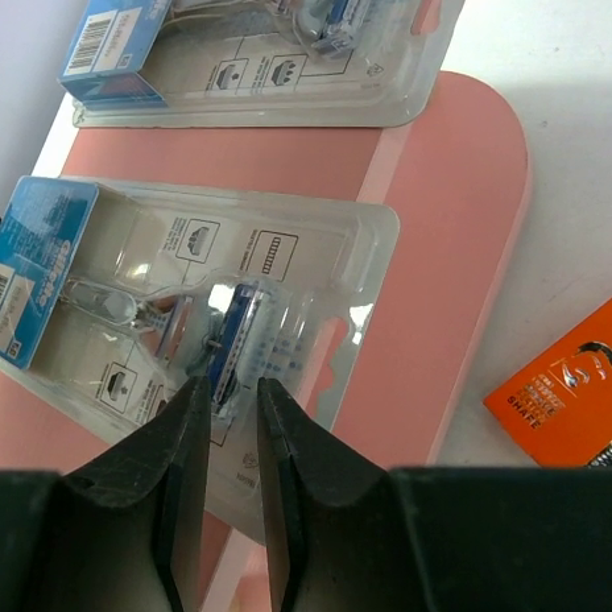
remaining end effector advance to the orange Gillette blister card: 4.4 cm
